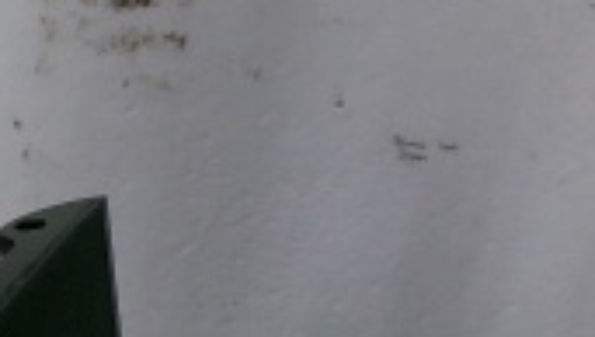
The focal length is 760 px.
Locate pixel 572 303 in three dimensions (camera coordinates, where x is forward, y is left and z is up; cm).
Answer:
(18.5, -7.0, -3.4)

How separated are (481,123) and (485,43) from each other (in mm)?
19

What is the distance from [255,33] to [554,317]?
0.104 metres

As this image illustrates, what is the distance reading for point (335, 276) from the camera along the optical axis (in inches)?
7.58

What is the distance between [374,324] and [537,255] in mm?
45

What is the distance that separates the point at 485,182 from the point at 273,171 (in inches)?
2.10

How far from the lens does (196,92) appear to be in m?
0.195

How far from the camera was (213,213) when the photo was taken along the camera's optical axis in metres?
0.196

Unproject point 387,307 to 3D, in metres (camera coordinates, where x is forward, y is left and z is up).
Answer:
(0.191, -0.023, -0.036)

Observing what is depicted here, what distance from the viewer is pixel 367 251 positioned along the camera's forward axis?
0.191 meters

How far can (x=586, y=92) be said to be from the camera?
0.183 meters

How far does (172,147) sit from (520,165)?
0.088 meters

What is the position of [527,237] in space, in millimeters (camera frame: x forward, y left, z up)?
(186, -58, -18)

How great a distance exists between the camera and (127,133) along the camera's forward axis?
19.8cm

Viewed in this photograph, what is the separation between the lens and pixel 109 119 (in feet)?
0.650

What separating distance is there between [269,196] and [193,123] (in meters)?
0.027

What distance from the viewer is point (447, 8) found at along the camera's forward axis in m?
0.186

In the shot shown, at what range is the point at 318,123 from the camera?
19.1cm
